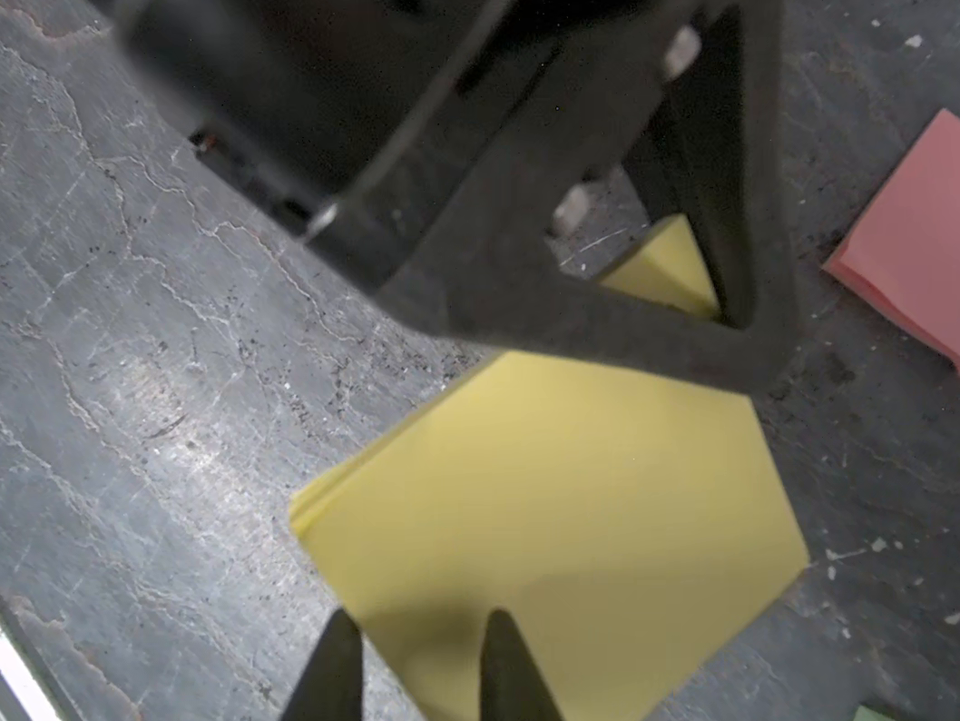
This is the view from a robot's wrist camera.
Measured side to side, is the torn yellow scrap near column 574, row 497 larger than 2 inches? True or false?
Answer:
true
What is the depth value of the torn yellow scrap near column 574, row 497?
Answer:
100 millimetres
